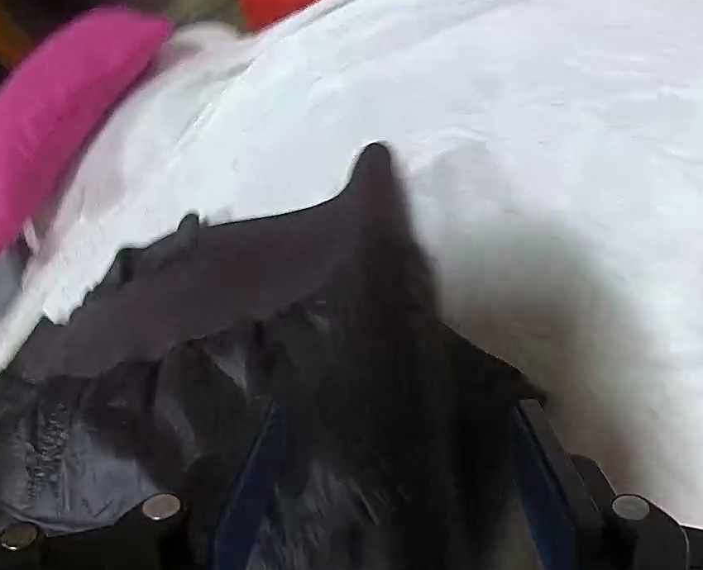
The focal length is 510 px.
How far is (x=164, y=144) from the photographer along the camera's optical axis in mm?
551

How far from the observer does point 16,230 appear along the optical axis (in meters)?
0.60

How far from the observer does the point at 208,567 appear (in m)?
0.07

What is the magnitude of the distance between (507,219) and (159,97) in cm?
49.1

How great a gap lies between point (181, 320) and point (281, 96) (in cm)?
23.7

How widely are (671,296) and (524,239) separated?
6.7 centimetres

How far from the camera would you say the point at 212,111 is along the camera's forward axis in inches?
20.26

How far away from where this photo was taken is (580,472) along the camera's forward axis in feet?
0.28

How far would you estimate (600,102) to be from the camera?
220mm

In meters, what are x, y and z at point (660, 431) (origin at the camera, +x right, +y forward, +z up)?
(0.098, 0.137, -0.048)

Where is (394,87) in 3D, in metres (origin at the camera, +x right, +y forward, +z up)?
(0.028, 0.327, 0.134)

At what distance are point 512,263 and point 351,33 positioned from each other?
0.970 ft

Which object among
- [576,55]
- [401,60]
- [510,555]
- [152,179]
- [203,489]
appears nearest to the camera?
[203,489]

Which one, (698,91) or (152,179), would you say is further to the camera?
(152,179)

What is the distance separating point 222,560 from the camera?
0.07m

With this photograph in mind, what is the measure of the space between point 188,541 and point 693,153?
225mm

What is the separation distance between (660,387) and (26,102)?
26.41 inches

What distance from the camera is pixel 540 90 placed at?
0.801 ft

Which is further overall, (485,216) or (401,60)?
(401,60)

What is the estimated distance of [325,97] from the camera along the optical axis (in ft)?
1.26

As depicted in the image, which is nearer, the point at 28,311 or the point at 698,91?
the point at 698,91

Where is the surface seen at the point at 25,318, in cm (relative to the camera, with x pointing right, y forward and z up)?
(-43.5, 57.9, -4.7)

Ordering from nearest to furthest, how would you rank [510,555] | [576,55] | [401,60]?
[510,555] < [576,55] < [401,60]
